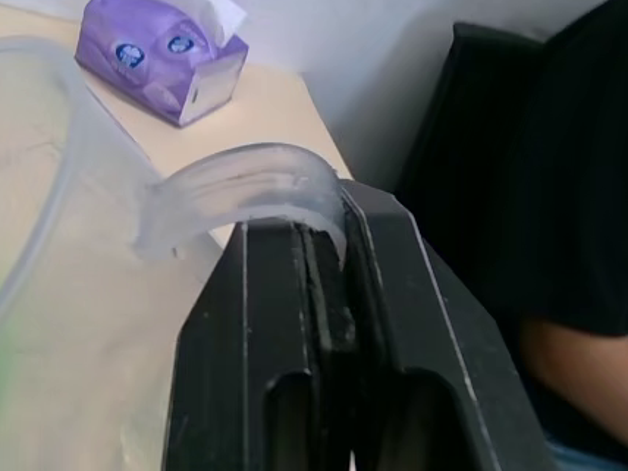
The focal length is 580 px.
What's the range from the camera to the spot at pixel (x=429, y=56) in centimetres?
77.3 cm.

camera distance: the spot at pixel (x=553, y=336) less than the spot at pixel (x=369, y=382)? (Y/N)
N.

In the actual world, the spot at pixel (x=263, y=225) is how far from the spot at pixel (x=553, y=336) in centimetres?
58.1 cm.

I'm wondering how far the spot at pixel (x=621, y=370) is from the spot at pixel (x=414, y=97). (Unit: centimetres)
42.4 cm.

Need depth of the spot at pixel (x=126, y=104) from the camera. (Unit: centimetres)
50.8 cm.

